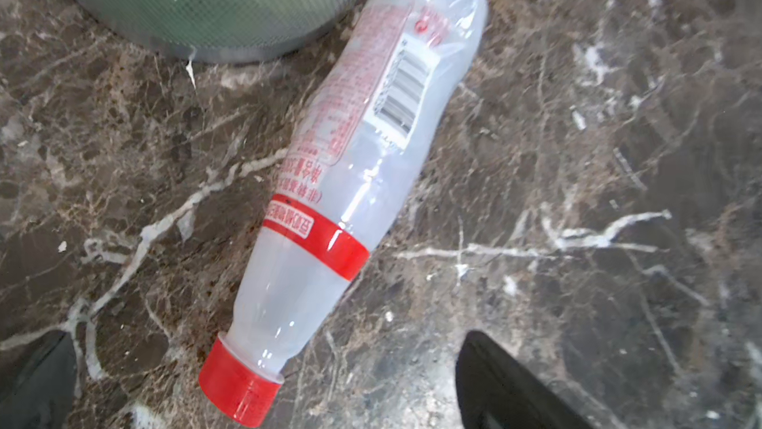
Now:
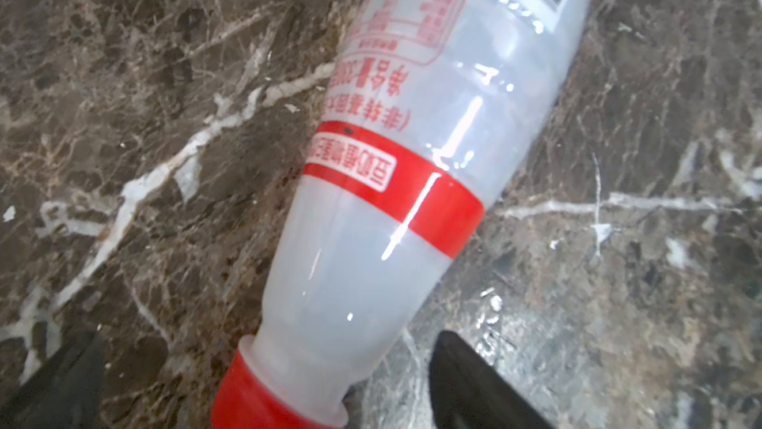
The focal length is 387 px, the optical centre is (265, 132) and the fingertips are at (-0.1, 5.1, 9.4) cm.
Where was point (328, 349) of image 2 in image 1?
[274, 340]
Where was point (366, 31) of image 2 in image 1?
[301, 141]
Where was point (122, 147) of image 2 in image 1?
[142, 202]
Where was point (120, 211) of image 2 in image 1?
[139, 247]
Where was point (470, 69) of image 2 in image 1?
[357, 169]
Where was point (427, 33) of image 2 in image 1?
[333, 147]
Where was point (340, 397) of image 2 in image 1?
[280, 367]
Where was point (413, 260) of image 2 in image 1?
[327, 284]
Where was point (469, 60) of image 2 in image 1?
[356, 164]
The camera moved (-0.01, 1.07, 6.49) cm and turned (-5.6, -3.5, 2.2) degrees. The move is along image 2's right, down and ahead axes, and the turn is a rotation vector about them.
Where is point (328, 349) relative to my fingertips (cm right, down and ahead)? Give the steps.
In image 1: (274, 340)
Lens distortion: small, but non-square pixels can throw off triangulation
Depth by eye ≈ 8.7 cm
Right of the camera ≈ 1.4 cm
Down from the camera ≈ 4.6 cm
Offset = (right, down, depth) − fingertips = (1.4, 4.6, 8.7) − (-0.1, 5.1, 9.4) = (1.5, -0.5, -0.7) cm
Is that point where the fingertips would close? yes
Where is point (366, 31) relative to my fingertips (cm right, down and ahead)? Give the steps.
In image 1: (301, 141)
Lens distortion: small, but non-square pixels can throw off triangulation
Depth by eye ≈ 9.9 cm
Right of the camera ≈ 2.6 cm
Down from the camera ≈ -2.4 cm
Offset = (right, down, depth) − fingertips = (2.6, -2.4, 9.9) − (-0.1, 5.1, 9.4) = (2.7, -7.5, 0.5) cm
Is that point where the fingertips would close? no
